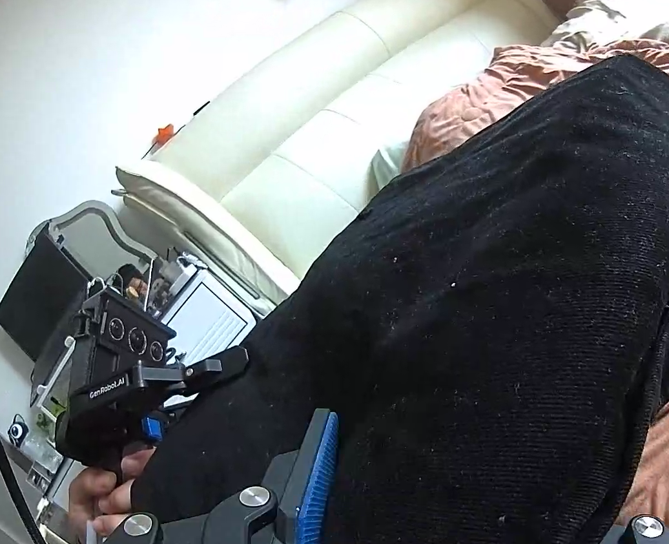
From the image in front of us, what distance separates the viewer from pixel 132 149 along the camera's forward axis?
99.4cm

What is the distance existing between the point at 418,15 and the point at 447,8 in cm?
14.8

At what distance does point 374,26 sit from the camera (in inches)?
45.64

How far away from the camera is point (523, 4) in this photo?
1293 mm

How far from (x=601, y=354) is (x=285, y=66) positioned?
3.929 feet

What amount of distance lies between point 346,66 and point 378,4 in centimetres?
32.7

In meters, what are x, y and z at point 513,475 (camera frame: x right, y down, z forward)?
(0.032, 0.037, 0.063)

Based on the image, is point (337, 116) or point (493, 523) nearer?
point (493, 523)

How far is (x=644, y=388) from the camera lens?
60 mm

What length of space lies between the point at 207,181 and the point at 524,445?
1.036 metres

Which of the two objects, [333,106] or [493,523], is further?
[333,106]

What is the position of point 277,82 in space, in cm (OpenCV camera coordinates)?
(-17.4, -54.0, 106.3)

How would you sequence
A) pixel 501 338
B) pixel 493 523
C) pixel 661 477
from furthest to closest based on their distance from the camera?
pixel 661 477
pixel 501 338
pixel 493 523

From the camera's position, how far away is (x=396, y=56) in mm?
1173

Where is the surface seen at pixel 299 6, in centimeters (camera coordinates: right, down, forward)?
(-14.2, -86.0, 110.6)

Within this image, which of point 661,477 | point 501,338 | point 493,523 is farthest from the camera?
point 661,477

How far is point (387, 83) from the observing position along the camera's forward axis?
3.714 feet

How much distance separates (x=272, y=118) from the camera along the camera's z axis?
1051 mm

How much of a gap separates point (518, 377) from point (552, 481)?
0.023 meters

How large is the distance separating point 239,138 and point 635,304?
107.4cm

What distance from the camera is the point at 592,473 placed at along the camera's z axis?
55mm

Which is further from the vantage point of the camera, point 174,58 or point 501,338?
point 174,58

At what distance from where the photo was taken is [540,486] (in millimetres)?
59
